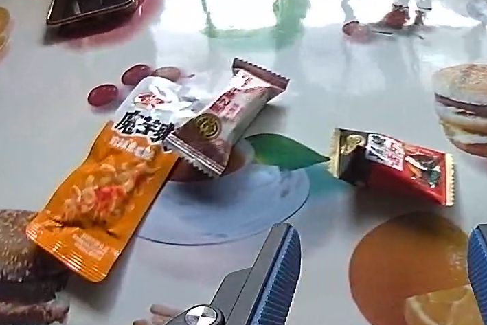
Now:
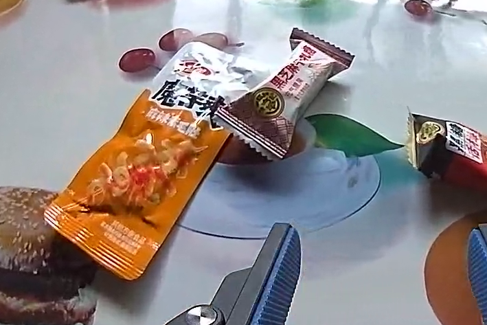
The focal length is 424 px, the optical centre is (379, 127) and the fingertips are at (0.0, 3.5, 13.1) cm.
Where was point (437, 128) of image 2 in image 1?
[358, 140]
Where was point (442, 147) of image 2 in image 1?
[361, 157]
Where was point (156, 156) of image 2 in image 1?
[117, 177]
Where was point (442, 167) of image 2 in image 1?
[364, 176]
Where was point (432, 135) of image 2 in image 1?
[353, 146]
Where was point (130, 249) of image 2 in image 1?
[96, 257]
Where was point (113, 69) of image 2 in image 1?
[82, 103]
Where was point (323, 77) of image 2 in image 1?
[259, 100]
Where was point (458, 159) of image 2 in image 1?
[378, 167]
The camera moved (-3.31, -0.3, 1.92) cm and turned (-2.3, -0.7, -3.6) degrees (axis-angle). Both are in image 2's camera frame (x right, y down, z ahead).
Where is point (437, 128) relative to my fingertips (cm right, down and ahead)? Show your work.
In image 1: (358, 140)
Lens distortion: small
Without the rotation = (358, 140) rotated by (2.3, 0.7, 3.6) degrees = (363, 122)
Shift in x = 363 - 437 = -74 px
Pixels from centre = 363 - 379 = -16 px
Depth = (focal length * move right - pixels from centre * move ahead) / shift = (424 * (-3.31) - (-16) * 1.92) / (-74) = (-1403.44 - (-30.72)) / (-74) = -1372.72 / (-74) = 18.6 cm
Right of the camera = (x - centre x) * depth / focal length = (437 - 379) * 18.6 / 424 = 2.5 cm
Down from the camera = (y - centre y) * depth / focal length = (128 - 127) * 18.6 / 424 = 0.0 cm
From the fingertips = (right, down, depth) - fingertips = (2.5, 0.0, 18.6) - (0.0, 3.5, 13.1) = (2.5, -3.5, 5.5) cm
Between the fingers? no
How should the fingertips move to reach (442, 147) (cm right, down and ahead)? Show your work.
In image 1: (361, 157)
Lens distortion: small
Without the rotation = (361, 157) rotated by (2.3, 0.7, 3.6) degrees = (365, 139)
Shift in x = 365 - 442 = -77 px
Pixels from centre = 365 - 379 = -14 px
Depth = (focal length * move right - pixels from centre * move ahead) / shift = (424 * (-3.31) - (-14) * 1.92) / (-77) = (-1403.44 - (-26.88)) / (-77) = -1376.56 / (-77) = 17.9 cm
Right of the camera = (x - centre x) * depth / focal length = (442 - 379) * 17.9 / 424 = 2.7 cm
Down from the camera = (y - centre y) * depth / focal length = (147 - 127) * 17.9 / 424 = 0.8 cm
From the fingertips = (right, down, depth) - fingertips = (2.7, 0.8, 17.9) - (0.0, 3.5, 13.1) = (2.7, -2.7, 4.8) cm
Between the fingers? no
